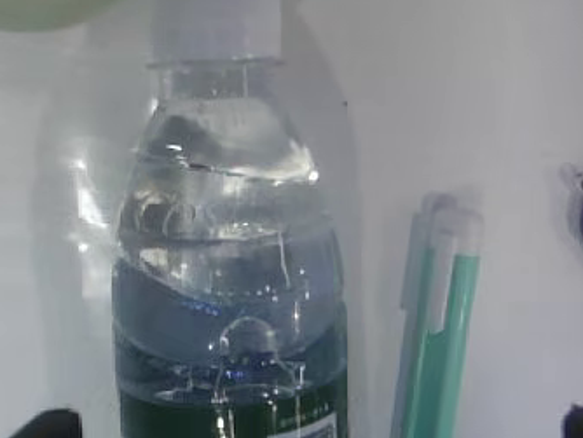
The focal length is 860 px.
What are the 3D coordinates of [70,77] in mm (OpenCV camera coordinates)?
(-59, -38, 232)

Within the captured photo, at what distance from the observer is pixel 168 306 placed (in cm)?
19.7

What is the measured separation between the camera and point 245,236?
19.8 cm

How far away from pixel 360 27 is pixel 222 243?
0.085 metres

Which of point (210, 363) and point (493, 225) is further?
point (493, 225)

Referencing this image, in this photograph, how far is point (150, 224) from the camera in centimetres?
19.9

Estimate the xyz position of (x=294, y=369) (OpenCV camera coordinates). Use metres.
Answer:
(0.001, 0.035, 0.201)

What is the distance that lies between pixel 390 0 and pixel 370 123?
3.5 cm

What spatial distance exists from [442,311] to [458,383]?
2.4 cm

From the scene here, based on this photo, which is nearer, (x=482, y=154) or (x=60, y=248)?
(x=60, y=248)

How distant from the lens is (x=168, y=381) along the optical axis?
199 mm

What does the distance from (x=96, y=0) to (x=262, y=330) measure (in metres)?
0.100

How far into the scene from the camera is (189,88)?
0.200 meters

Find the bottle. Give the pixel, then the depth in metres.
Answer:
[236,433], 0.198 metres

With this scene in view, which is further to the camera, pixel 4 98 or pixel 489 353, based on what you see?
pixel 489 353

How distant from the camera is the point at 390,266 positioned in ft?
0.854

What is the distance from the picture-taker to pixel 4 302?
9.37 inches

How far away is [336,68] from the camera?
0.246m
